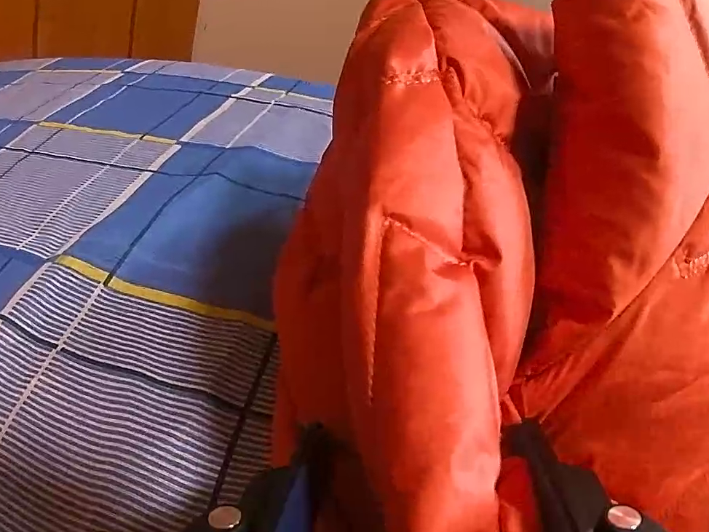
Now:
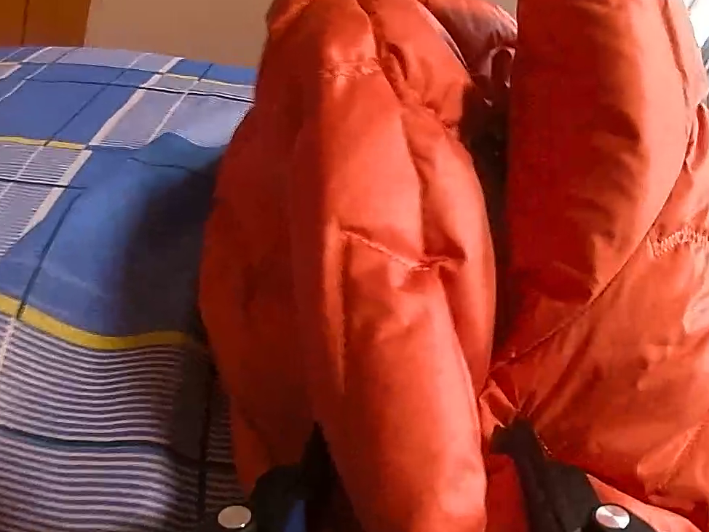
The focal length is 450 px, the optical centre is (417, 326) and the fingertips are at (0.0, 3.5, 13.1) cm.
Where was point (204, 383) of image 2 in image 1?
[261, 348]
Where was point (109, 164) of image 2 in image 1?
[195, 157]
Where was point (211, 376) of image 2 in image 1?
[268, 343]
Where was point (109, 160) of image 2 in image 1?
[196, 154]
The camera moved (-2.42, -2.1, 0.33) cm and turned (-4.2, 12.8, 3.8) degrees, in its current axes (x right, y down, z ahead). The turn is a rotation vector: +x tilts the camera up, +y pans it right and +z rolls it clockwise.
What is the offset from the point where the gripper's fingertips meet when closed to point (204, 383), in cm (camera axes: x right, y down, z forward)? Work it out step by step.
Match in image 1: (261, 348)
Lens distortion: too large to triangulate
Depth ≈ 16.5 cm
Right of the camera ≈ -8.5 cm
Down from the camera ≈ 2.3 cm
From the fingertips = (right, down, depth) − fingertips = (-8.5, 2.3, 16.5) − (0.0, 3.5, 13.1) = (-8.5, -1.2, 3.4) cm
Between the fingers? no
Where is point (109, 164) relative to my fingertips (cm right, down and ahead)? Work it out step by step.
Match in image 1: (195, 157)
Lens distortion: too large to triangulate
Depth ≈ 21.9 cm
Right of the camera ≈ -19.2 cm
Down from the camera ≈ -10.1 cm
From the fingertips = (right, down, depth) − fingertips = (-19.2, -10.1, 21.9) − (0.0, 3.5, 13.1) = (-19.2, -13.6, 8.8) cm
Between the fingers? no
